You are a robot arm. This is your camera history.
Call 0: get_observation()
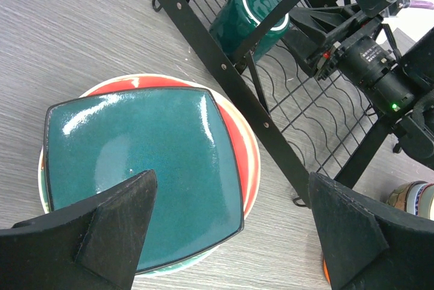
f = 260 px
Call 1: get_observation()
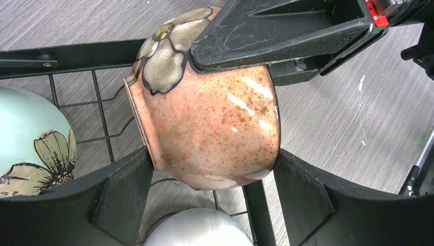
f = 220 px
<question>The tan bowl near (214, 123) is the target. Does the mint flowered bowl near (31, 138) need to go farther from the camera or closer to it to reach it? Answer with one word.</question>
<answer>Closer.</answer>
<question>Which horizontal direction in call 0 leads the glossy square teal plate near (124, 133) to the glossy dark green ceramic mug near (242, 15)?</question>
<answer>Right.</answer>
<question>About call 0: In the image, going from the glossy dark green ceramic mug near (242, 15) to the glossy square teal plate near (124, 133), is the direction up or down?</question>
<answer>Down.</answer>
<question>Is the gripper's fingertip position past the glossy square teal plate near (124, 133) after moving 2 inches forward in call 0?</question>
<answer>No.</answer>
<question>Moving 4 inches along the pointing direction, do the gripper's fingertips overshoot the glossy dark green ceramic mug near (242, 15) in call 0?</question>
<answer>No.</answer>
